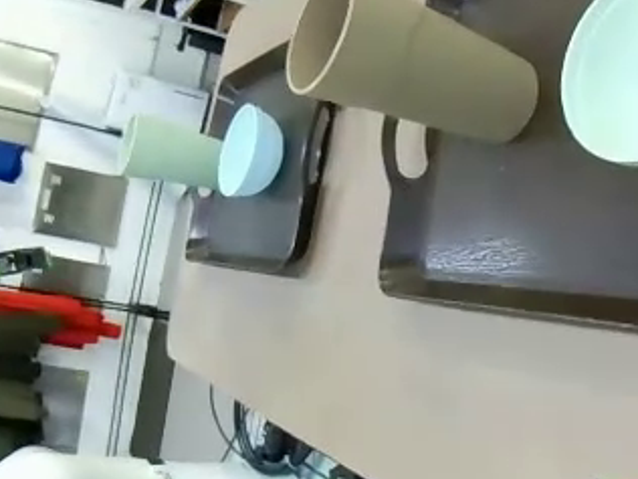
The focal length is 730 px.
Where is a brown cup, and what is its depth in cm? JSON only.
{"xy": [412, 59], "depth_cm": 43.4}
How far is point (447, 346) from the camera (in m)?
0.551
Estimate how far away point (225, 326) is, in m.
0.962
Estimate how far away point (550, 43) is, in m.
0.495
